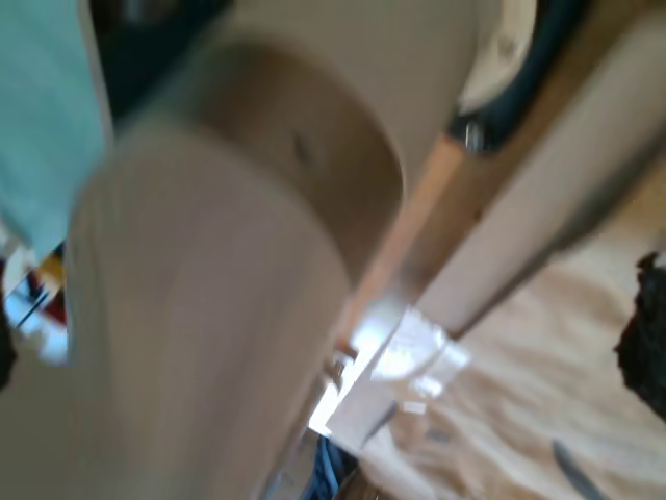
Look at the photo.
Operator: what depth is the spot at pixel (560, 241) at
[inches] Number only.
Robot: 11
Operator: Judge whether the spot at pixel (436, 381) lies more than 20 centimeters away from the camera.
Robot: yep
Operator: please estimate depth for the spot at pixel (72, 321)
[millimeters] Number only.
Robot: 180
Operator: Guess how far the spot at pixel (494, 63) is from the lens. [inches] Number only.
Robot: 11
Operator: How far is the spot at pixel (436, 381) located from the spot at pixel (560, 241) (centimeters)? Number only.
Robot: 20
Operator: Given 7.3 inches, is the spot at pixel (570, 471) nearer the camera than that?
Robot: nope
